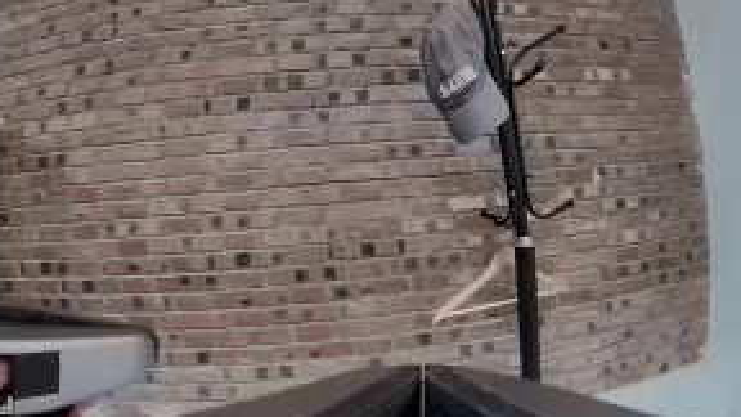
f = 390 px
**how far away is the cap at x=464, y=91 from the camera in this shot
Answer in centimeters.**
Depth: 74.8 cm.

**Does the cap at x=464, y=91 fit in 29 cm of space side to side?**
Yep

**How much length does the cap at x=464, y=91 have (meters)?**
I'd say 0.260 m.

